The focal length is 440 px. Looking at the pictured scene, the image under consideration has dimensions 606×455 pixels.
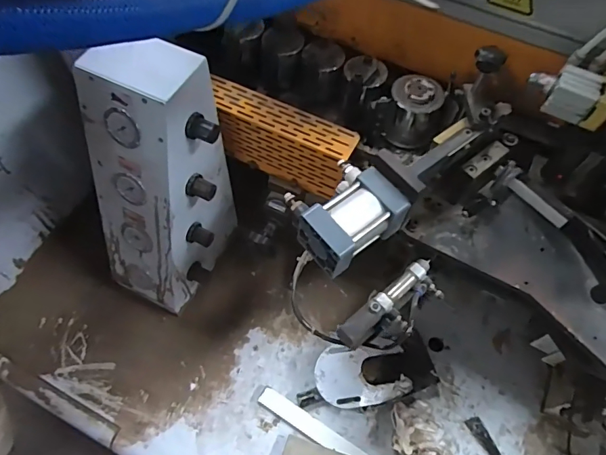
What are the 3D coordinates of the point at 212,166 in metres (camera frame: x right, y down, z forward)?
(-0.145, -0.098, 0.703)

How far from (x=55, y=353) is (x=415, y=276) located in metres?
0.67

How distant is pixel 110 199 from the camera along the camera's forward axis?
0.68m

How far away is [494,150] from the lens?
0.62 metres

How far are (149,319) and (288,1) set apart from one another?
29.58 inches

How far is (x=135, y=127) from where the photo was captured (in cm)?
57.6

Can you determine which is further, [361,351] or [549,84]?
[361,351]

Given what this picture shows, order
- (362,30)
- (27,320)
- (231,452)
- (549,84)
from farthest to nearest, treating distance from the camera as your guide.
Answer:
(27,320) → (231,452) → (362,30) → (549,84)

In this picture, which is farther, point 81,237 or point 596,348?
point 81,237

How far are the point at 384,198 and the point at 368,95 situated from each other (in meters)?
0.21

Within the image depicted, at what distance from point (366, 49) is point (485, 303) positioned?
556 millimetres

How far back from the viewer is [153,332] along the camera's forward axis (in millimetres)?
854

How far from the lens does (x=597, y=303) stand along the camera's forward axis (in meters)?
0.58

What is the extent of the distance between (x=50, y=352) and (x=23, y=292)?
6.80 inches

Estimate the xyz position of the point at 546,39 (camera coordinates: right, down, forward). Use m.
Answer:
(0.313, -0.241, 0.565)

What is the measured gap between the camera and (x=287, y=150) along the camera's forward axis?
68.6 centimetres

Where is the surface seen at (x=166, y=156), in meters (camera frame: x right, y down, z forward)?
(-0.180, -0.093, 0.578)

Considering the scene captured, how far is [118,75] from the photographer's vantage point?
1.724ft

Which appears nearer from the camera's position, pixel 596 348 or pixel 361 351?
pixel 596 348

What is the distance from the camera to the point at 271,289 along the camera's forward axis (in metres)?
0.90

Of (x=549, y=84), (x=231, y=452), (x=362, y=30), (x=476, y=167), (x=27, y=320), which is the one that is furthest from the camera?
(x=27, y=320)

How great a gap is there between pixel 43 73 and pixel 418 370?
84.7 centimetres

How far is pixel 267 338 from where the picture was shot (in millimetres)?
855
